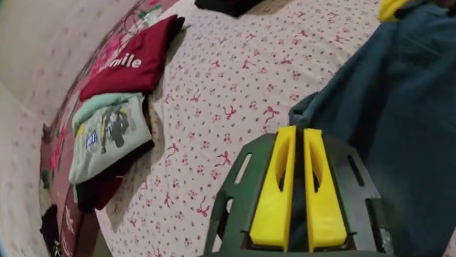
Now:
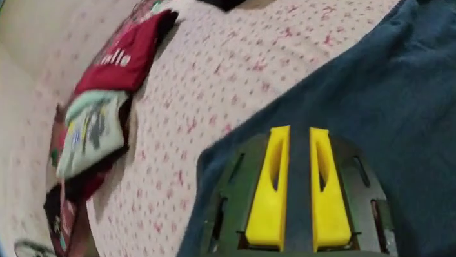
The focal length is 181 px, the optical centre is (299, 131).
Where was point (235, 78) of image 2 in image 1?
[266, 71]
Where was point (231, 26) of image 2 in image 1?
[246, 29]
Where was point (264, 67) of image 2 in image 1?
[291, 61]
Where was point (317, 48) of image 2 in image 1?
[331, 45]
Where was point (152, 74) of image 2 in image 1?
[167, 75]
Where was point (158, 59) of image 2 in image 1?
[171, 62]
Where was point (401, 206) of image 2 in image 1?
[418, 143]
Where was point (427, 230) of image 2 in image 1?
[439, 158]
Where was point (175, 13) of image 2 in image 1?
[181, 19]
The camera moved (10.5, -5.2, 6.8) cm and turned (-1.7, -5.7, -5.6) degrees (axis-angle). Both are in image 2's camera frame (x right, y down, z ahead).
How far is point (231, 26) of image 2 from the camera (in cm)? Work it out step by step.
Same point in image 1: (246, 29)
Lens distortion: too large to triangulate
Depth by eye: about 42.1 cm
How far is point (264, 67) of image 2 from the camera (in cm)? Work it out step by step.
Same point in image 1: (291, 61)
Lens distortion: small
Without the rotation = (291, 61) rotated by (1.7, 5.7, 5.6) degrees = (316, 55)
Shift in x = 316 - 264 = 52 px
Pixels from centre = 316 - 299 = 17 px
Depth = (focal length * move right - pixels from centre * move ahead) / shift = (181 * 10.5 - 17 * 6.8) / 52 = (1900.5 - 115.6) / 52 = 1784.9 / 52 = 34.3 cm
